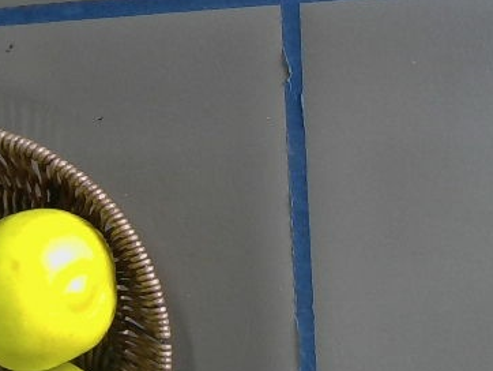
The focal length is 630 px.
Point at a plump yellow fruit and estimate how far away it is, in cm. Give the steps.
Pixel: (36, 277)
Endpoints: (13, 214), (62, 362)
Size in pixels = sqrt((62 - 13)**2 + (362 - 214)**2) = 156 px
Real size ~ 7.3 cm
Distance = focal length * real size / size in pixels = 630 * 7.3 / 156 = 29.5 cm
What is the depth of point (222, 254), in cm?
35.2
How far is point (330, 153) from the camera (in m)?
0.342
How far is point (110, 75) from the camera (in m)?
0.349
